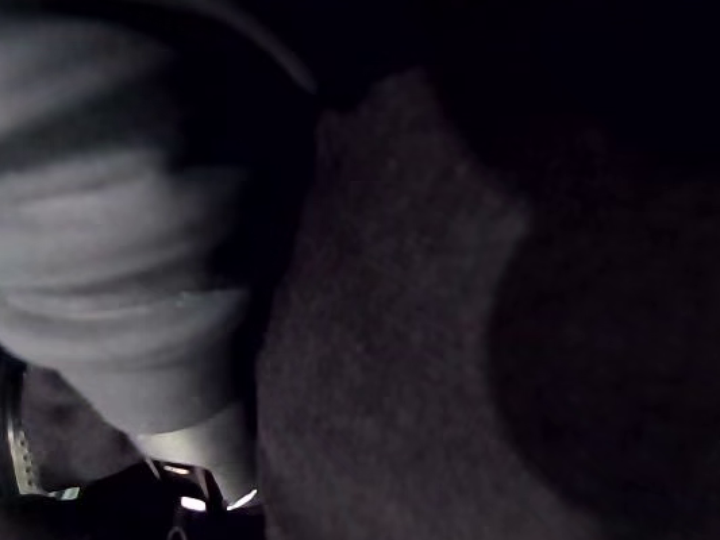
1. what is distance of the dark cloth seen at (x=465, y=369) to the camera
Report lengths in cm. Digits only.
5
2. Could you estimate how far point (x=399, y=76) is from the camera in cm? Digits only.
6
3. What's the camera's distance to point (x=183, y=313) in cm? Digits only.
6
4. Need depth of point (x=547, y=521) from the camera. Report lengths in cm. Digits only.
4
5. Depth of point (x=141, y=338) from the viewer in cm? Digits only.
6
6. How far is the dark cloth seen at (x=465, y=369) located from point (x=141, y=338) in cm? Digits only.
5
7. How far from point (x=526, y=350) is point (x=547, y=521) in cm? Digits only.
2
